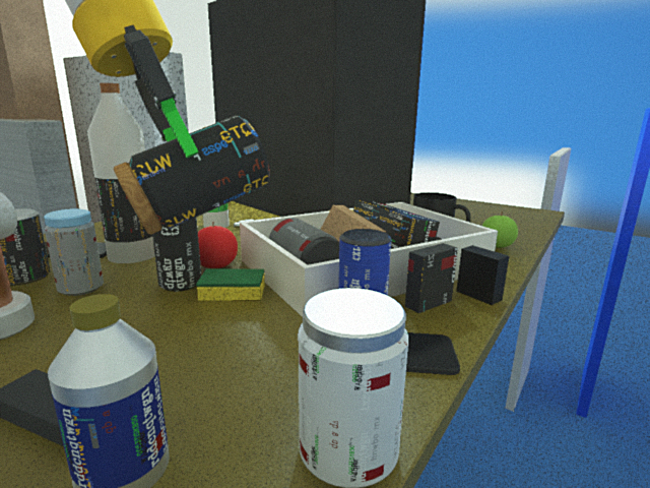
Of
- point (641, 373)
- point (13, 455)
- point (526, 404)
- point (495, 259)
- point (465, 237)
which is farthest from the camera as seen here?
point (641, 373)

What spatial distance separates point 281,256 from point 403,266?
18.7 centimetres

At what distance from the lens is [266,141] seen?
1.084 metres

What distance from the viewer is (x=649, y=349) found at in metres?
2.150

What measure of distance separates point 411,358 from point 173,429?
0.257 meters

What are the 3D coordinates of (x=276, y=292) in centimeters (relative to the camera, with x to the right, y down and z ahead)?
(-7.5, 7.5, 65.3)

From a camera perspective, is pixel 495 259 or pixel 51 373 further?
pixel 495 259

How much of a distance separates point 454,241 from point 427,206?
21.5cm

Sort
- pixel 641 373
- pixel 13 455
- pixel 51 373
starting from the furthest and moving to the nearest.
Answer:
pixel 641 373 > pixel 13 455 > pixel 51 373

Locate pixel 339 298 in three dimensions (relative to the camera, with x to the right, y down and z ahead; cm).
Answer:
(1.2, 4.3, 33.1)

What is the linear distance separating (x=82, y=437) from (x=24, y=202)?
1630mm

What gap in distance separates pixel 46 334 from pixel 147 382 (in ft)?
1.045

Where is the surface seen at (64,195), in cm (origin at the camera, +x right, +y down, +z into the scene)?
(-96.9, -17.9, 155.4)

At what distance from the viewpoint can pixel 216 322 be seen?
562 millimetres

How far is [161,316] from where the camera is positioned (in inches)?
22.70

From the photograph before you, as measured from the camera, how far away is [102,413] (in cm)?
28.0

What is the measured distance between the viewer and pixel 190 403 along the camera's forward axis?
0.410 metres

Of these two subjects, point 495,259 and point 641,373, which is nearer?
point 495,259

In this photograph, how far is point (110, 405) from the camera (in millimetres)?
281

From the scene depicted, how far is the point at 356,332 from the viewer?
281 millimetres

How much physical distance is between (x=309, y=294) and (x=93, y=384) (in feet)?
1.055

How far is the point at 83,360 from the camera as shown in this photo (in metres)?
0.278

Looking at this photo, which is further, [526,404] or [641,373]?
[641,373]
